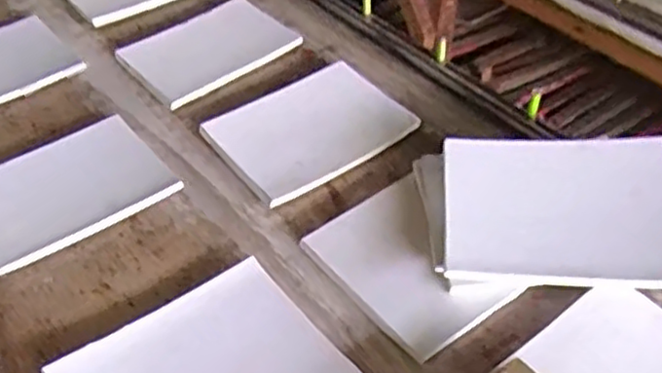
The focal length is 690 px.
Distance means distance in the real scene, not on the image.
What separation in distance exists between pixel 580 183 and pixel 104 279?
1.927ft

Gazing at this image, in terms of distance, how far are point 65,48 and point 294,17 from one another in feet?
1.285

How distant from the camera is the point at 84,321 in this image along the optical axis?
80.6cm

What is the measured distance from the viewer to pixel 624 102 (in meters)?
1.585

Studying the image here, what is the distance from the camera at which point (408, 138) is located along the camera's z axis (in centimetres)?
98.9

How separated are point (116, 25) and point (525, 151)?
29.33 inches

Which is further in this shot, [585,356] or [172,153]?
[172,153]

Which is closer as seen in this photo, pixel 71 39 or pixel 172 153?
pixel 172 153

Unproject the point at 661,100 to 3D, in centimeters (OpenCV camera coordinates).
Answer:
(76.3, -19.8, 161.9)

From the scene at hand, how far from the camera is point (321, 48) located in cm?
117.4

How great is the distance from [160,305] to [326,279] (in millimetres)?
202

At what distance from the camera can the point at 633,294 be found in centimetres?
75.5

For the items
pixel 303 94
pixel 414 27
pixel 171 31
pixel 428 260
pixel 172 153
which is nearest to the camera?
pixel 428 260

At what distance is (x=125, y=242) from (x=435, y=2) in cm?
98.7

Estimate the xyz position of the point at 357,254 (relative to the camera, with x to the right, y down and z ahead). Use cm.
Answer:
(3.2, 8.2, 83.2)

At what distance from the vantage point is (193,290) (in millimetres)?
802

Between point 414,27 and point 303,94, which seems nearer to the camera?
point 303,94

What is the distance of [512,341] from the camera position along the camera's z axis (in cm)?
76.4

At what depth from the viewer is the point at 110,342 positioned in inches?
29.93

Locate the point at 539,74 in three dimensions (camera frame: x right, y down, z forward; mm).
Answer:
(506, -271, 1695)

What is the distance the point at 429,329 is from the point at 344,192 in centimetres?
24.3

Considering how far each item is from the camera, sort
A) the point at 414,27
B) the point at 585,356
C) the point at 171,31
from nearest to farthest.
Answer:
the point at 585,356, the point at 171,31, the point at 414,27

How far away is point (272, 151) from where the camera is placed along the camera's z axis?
0.987 metres
